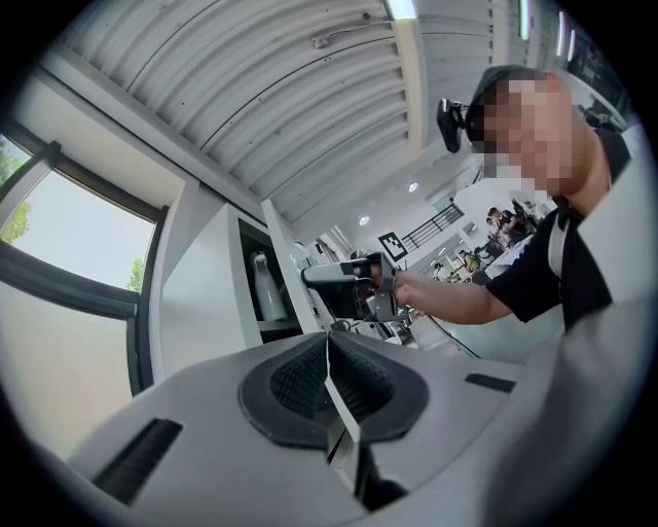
true distance point (x=351, y=154) to the white jug near (x=268, y=288) (centimetres):
165
camera-to-point (x=266, y=252) distance (centimetres):
43
point (x=280, y=241) distance from lens (centimetres):
22
